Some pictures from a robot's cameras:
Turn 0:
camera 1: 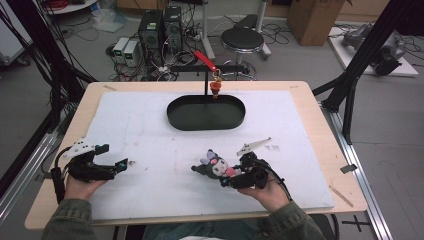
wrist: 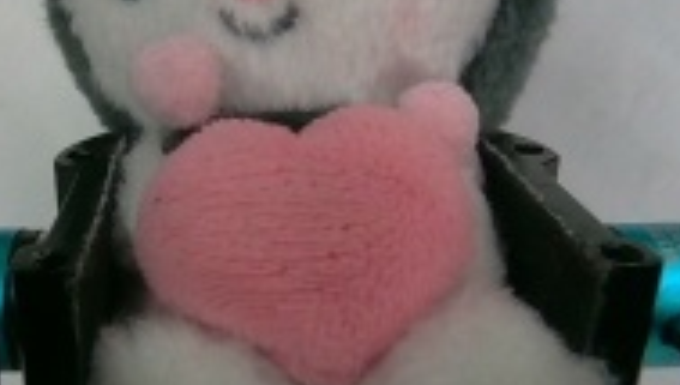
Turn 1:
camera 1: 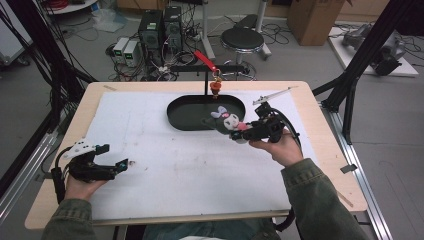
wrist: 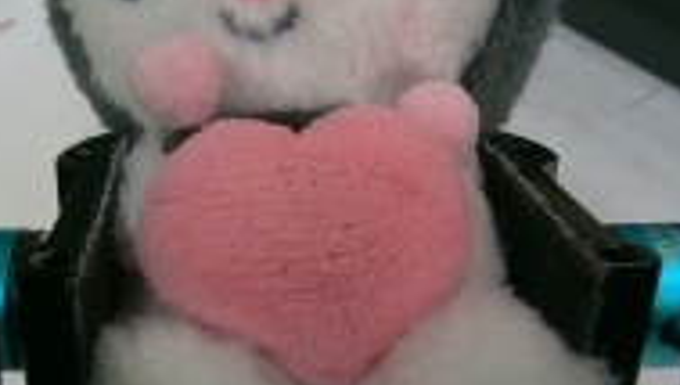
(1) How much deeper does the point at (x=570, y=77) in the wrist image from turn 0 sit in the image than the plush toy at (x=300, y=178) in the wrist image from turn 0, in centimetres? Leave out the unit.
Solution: 9.4
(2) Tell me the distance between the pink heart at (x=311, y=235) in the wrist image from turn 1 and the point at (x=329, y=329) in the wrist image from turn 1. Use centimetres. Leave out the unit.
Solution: 0.9
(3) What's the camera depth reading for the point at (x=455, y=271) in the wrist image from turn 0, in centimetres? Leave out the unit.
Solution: 7.9
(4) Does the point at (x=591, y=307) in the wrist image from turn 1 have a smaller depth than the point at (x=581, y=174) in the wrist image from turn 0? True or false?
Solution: true
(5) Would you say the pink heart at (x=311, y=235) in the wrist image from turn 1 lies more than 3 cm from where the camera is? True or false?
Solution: true
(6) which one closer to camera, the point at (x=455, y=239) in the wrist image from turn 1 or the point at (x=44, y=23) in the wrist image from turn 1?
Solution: point at (x=455, y=239) in the wrist image from turn 1
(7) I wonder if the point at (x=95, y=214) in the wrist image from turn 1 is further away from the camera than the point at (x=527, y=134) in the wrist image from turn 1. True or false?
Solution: false
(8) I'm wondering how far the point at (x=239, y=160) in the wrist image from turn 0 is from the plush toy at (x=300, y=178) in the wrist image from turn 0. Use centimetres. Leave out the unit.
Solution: 0.6
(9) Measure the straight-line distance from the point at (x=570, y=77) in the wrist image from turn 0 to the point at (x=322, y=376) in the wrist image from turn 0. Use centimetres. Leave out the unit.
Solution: 11.2
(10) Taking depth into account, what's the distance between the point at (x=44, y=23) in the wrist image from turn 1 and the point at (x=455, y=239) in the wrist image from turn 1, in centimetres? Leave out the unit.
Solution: 32.5
